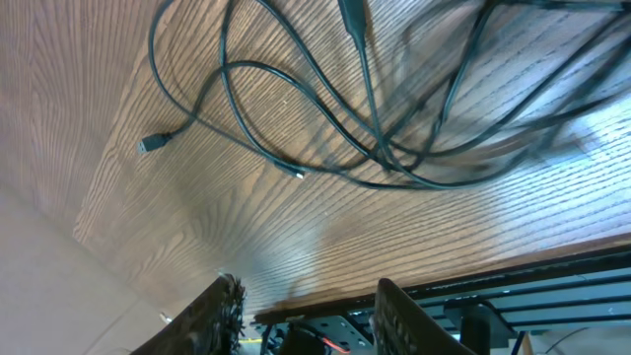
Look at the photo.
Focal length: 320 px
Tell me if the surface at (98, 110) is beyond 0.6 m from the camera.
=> no
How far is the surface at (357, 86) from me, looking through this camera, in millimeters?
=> About 239 mm from the camera.
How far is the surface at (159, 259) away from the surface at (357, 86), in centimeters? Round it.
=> The distance is about 56 cm.
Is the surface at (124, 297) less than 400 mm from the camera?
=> no
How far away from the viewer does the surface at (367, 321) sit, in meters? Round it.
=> 0.39 m, roughly.
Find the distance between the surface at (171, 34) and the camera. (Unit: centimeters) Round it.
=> Its depth is about 28 cm.
